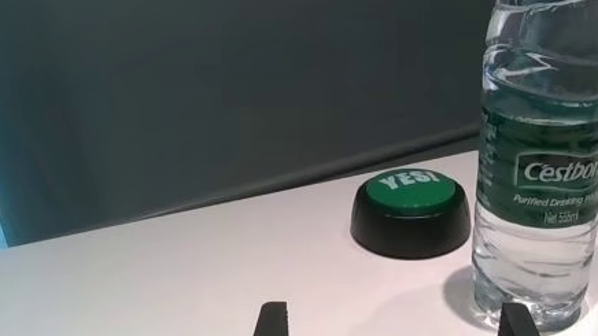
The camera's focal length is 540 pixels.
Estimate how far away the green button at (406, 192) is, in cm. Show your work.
Physical size ≈ 5.9 cm
Edge pixels: (368, 192), (454, 192)
Size in the image = 454 − 368 = 86 px
Depth = focal length × physical size ÷ size in the image = 540 × 5.9 ÷ 86 = 37.0 cm
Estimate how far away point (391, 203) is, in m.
0.359
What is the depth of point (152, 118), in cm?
79.1
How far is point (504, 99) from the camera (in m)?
0.244
